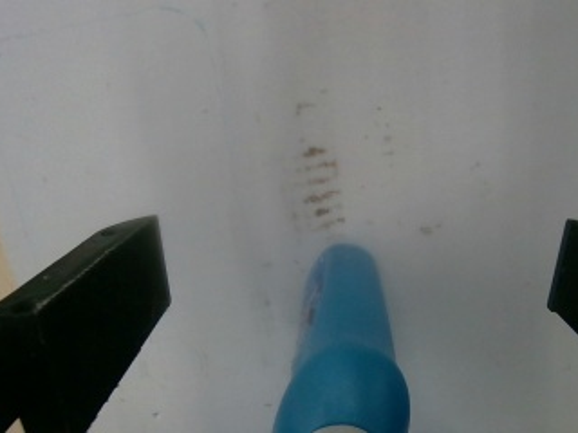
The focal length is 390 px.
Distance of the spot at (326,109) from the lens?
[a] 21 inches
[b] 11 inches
b
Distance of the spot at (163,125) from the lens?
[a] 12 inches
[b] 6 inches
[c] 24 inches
a
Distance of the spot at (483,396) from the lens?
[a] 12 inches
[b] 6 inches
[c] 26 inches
a
